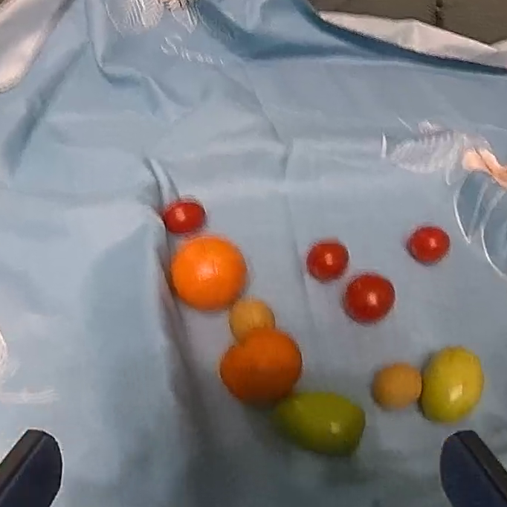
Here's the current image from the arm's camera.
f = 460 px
real length of the green fruit at column 319, row 421, in inches?
That's around 1.7 in.
Determine the physical width of the green fruit at column 319, row 421. [inches]
About 1.1 in across.
i need the depth for the green fruit at column 319, row 421
[inches]
8.1 in or so.
How much jaw opening does the small orange fruit at column 207, row 267 require, in inches?
roughly 1.7 in
